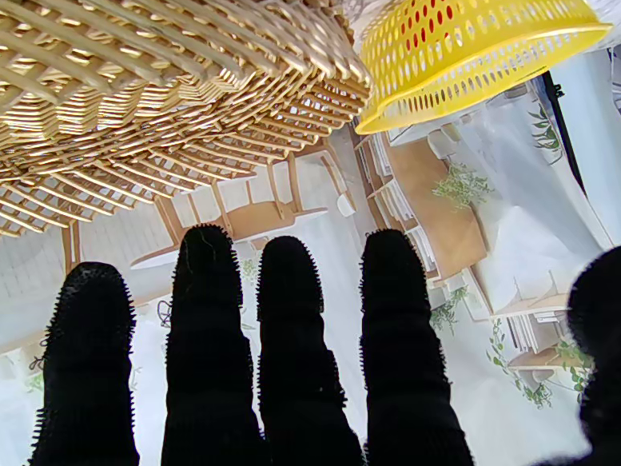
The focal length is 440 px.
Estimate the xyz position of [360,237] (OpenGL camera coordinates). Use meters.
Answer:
(0.108, -0.011, -0.953)

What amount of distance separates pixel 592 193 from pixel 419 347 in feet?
4.845

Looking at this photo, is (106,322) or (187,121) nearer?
(106,322)

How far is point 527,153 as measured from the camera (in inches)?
46.13

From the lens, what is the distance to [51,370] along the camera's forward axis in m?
0.093

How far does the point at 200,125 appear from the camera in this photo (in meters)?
0.335

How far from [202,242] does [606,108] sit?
2.117 m

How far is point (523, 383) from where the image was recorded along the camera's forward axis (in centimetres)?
105.2

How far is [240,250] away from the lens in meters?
0.778

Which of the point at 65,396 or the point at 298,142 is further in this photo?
the point at 298,142

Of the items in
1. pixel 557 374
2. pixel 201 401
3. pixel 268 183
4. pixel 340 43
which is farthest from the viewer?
pixel 557 374

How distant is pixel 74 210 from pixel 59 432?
0.891 ft

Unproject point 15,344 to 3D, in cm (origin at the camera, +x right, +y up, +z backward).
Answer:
(-37.7, -14.3, -55.4)

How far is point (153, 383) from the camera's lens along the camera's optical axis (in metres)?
0.627

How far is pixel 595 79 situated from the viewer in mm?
1733

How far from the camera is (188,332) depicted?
0.098 m

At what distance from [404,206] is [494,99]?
44.3cm

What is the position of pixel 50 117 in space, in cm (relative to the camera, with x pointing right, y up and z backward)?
(-15.8, 7.1, -26.5)

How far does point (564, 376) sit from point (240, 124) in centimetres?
113.5

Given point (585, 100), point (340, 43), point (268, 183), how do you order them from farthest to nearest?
point (585, 100), point (268, 183), point (340, 43)

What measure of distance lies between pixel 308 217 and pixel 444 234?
37.5cm

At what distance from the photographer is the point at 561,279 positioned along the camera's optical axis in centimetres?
109.6

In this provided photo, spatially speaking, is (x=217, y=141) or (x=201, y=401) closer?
(x=201, y=401)
